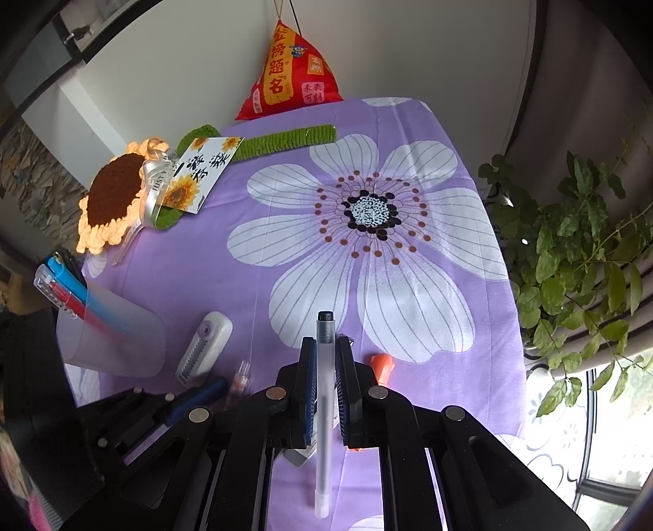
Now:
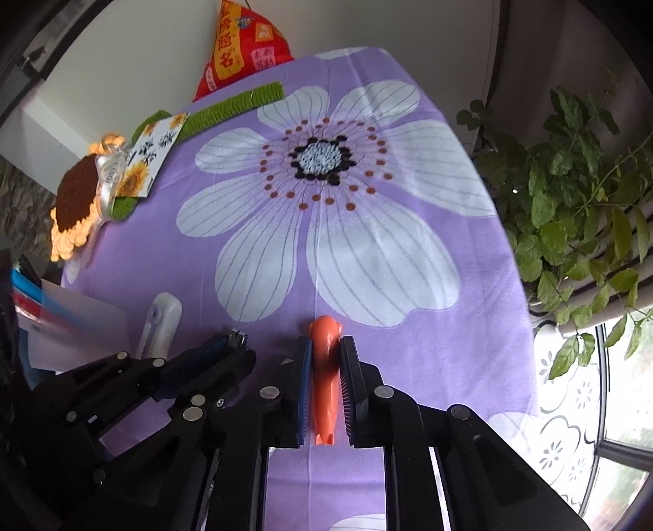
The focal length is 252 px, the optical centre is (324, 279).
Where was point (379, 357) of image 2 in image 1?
[409, 385]
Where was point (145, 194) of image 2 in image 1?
[195, 211]
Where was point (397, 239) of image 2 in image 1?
[431, 294]
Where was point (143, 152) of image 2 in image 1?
[192, 166]
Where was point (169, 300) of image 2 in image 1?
[223, 320]
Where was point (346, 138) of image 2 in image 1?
[393, 196]
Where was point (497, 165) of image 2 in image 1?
[510, 219]
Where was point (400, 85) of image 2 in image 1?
[441, 147]
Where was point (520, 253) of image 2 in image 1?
[522, 303]
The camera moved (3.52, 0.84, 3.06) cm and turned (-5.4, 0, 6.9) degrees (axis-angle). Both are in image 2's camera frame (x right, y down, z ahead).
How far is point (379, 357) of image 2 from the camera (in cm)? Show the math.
Same point in image 1: (409, 385)
Lens distortion: too large to triangulate
Estimated depth ~ 12.7 cm
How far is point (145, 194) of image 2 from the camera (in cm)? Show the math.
Same point in image 1: (195, 211)
Lens distortion: too large to triangulate
Estimated depth ~ 19.2 cm
